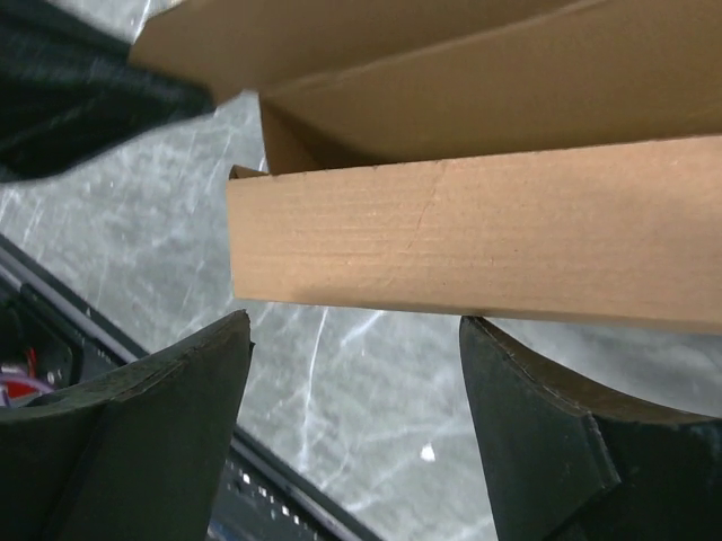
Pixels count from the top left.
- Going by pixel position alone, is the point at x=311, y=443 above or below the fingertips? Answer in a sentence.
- In the photo, the point at x=311, y=443 is below the fingertips.
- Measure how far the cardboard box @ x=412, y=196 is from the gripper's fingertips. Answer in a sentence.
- Measured at the fingertips, my distance to the cardboard box is 46 millimetres.
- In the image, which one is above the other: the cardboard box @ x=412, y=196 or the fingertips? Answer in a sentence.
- In the image, the cardboard box @ x=412, y=196 is above the fingertips.
